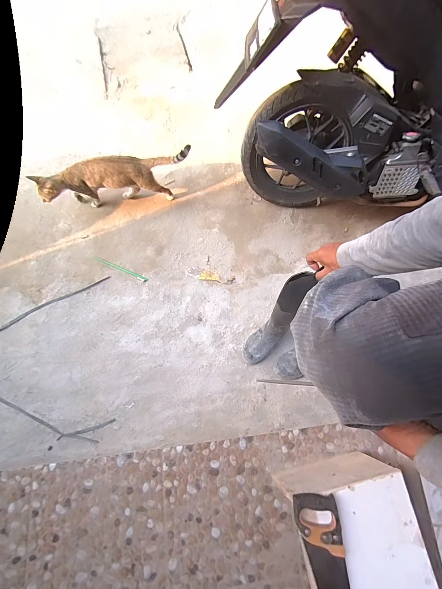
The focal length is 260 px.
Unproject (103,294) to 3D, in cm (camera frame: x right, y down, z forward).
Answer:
(-51.0, -0.1, 115.2)

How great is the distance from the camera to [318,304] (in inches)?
12.35

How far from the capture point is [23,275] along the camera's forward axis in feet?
3.85

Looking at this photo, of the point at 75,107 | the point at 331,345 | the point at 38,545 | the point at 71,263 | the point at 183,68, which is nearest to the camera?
the point at 331,345

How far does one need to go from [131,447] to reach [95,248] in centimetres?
84.7

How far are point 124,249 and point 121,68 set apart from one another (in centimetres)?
117.5

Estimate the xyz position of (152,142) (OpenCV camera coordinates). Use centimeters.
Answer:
(-37.3, -82.8, 143.7)

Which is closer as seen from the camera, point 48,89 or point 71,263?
point 71,263

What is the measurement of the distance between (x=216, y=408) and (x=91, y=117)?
1589 mm

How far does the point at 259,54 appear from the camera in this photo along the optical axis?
2.493ft

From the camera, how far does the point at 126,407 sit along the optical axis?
3.113ft

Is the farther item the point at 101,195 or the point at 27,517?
the point at 101,195

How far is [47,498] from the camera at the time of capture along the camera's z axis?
2.750ft

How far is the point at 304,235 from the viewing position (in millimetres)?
1321

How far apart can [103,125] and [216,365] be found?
1.38m

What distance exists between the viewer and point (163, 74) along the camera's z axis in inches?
60.27

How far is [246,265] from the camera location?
122.5 cm

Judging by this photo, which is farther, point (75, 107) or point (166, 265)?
point (75, 107)

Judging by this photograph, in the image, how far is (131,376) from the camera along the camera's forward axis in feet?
3.27

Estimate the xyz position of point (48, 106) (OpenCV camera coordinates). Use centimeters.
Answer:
(-90.4, -98.9, 138.7)

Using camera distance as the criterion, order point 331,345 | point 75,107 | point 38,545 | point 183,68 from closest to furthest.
point 331,345, point 38,545, point 75,107, point 183,68

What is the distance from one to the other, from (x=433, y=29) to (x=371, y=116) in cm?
23.9

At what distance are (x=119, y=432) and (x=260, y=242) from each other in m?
0.98
